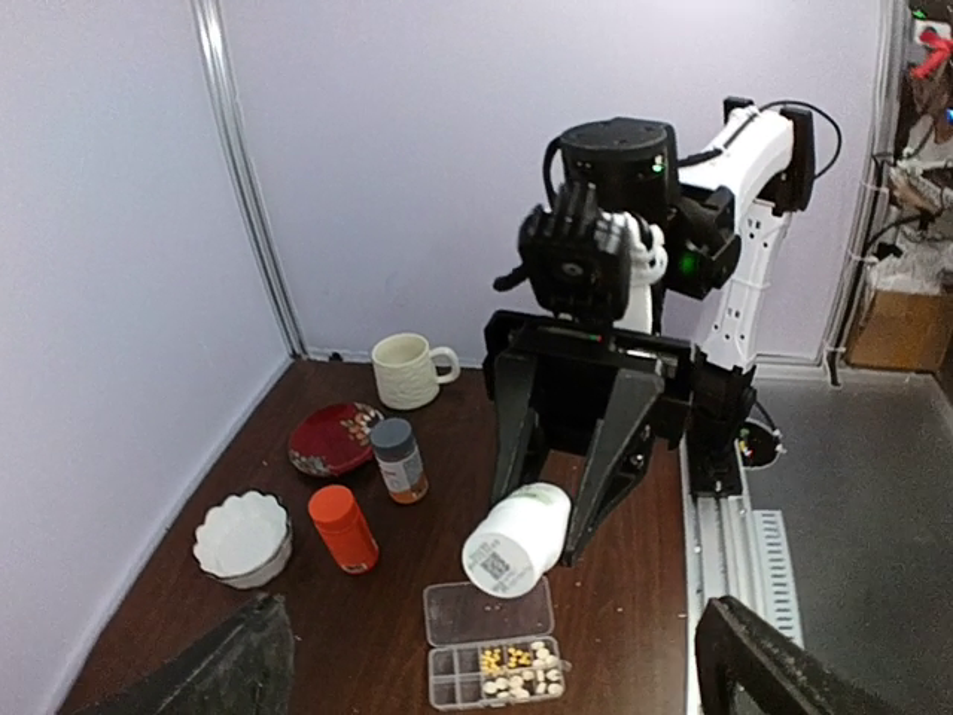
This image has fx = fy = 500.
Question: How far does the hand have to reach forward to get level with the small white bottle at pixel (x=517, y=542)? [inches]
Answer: 1.9 in

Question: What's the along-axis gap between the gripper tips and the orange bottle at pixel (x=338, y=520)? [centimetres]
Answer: 31.8 cm

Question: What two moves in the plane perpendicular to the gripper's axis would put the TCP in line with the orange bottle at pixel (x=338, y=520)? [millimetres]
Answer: 162 mm left, 254 mm down

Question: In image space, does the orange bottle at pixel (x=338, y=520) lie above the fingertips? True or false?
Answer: true

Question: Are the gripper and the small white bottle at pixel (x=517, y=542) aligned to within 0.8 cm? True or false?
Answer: false

